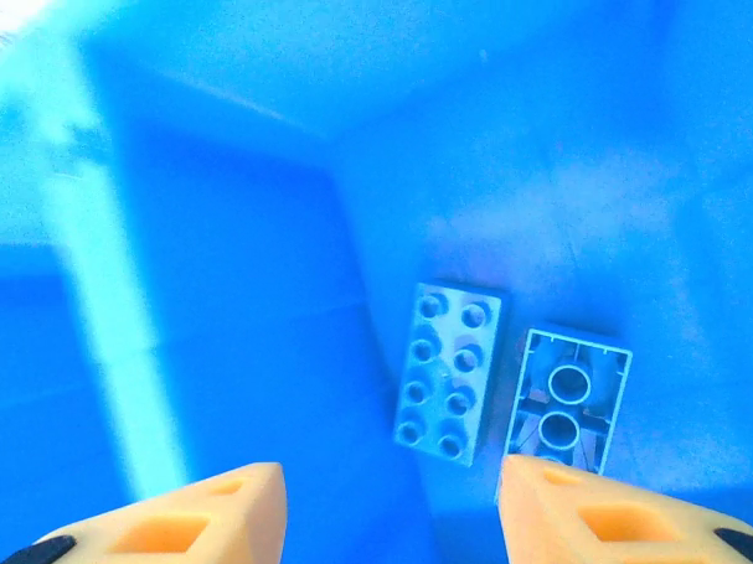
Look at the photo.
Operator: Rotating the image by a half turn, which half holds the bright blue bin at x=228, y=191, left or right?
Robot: Right
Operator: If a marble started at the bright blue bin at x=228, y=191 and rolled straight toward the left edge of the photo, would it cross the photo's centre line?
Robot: No
